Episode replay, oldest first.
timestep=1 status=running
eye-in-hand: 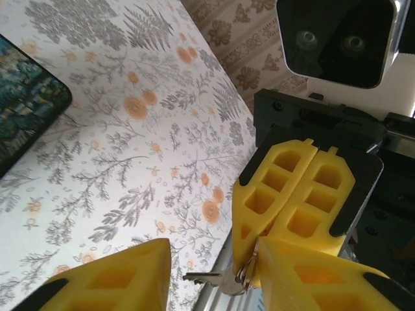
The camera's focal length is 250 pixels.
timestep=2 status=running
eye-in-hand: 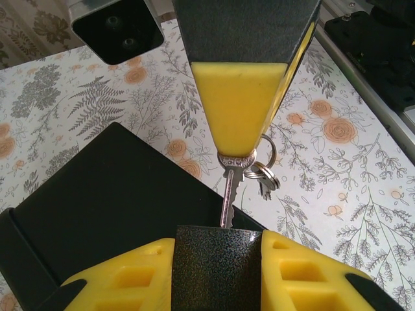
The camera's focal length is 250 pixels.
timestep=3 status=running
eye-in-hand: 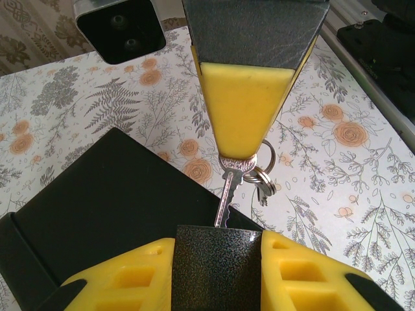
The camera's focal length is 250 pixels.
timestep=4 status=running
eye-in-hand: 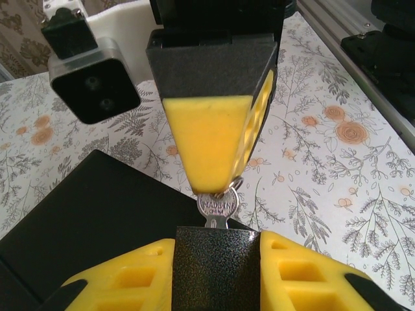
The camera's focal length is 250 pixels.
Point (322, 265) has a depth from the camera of 68 mm.
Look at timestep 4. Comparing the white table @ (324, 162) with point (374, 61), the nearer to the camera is the white table @ (324, 162).
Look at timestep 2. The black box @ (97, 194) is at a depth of 122 mm.
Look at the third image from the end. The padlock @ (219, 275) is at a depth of 81 mm.
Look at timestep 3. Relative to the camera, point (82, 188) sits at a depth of 129 mm.
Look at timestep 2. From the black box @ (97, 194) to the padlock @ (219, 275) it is 73 mm.
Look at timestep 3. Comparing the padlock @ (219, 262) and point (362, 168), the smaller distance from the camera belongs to the padlock @ (219, 262).
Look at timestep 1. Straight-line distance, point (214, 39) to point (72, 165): 548 mm.
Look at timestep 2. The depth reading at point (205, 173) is 318 mm.
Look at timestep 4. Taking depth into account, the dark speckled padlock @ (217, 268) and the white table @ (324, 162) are 278 mm apart.
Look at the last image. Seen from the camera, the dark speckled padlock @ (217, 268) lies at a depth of 82 mm.
